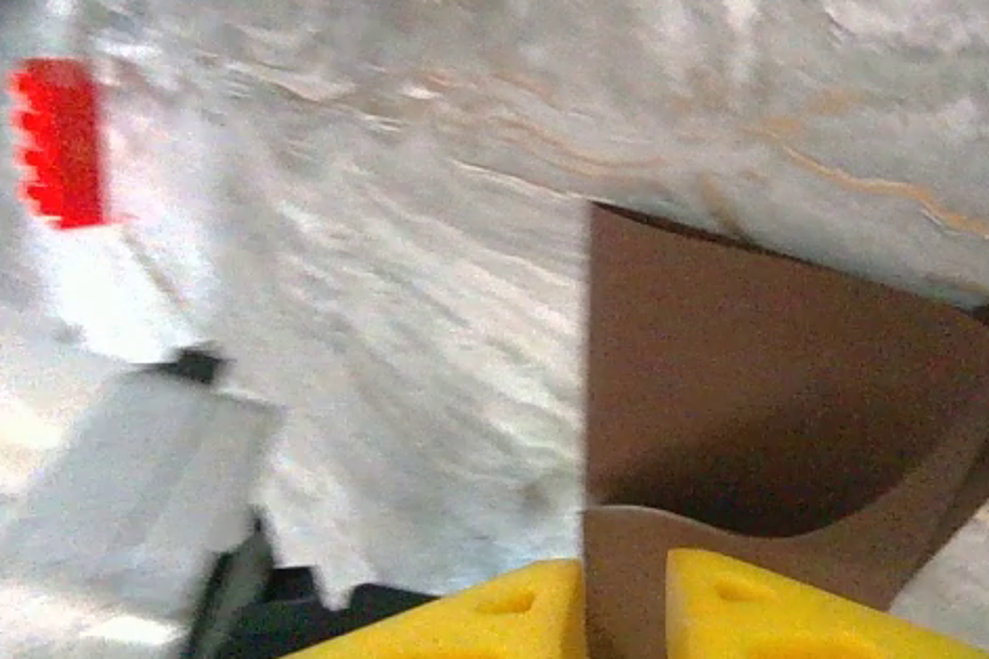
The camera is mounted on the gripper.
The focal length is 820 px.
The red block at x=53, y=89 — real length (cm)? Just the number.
6.8

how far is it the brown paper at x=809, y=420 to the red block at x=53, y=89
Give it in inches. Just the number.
13.0

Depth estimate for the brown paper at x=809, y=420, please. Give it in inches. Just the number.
4.9

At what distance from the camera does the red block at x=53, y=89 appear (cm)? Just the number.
31.7

